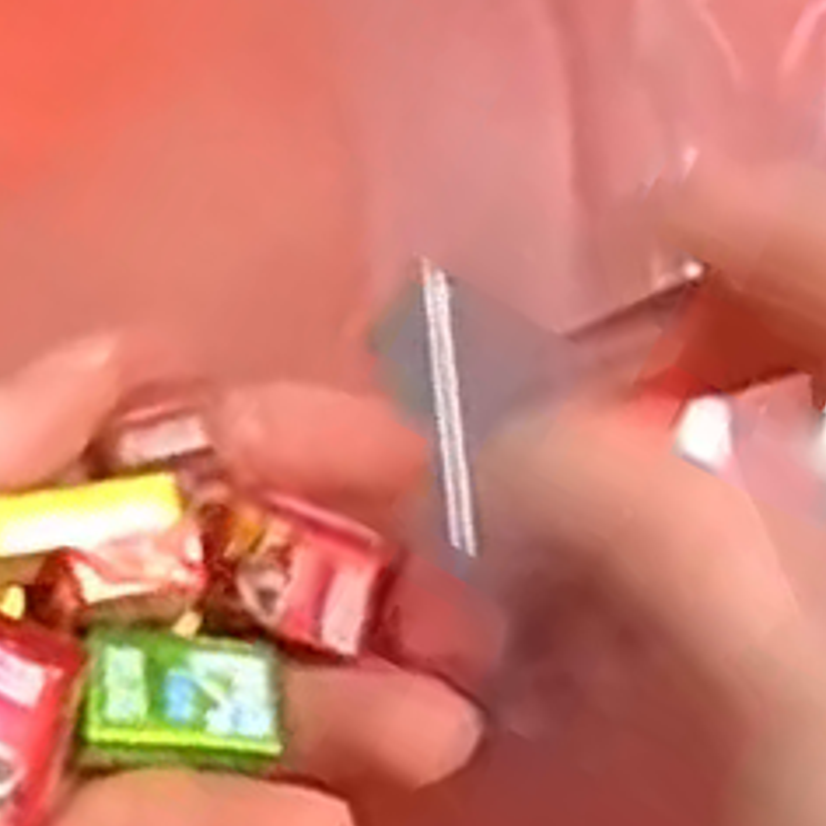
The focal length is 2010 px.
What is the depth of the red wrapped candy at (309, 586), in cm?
26.1
